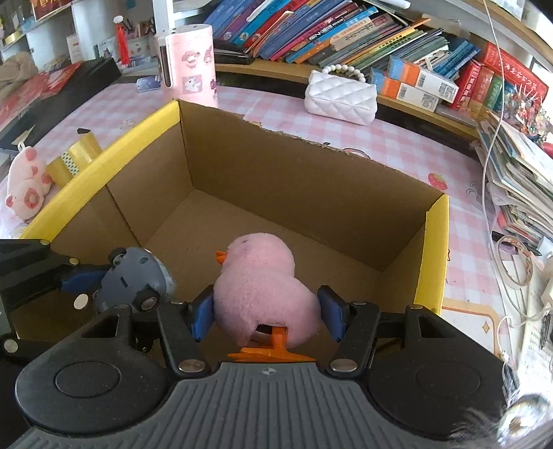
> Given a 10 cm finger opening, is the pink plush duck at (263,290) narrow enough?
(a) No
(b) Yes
(b)
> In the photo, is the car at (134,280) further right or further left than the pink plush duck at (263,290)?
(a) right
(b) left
(b)
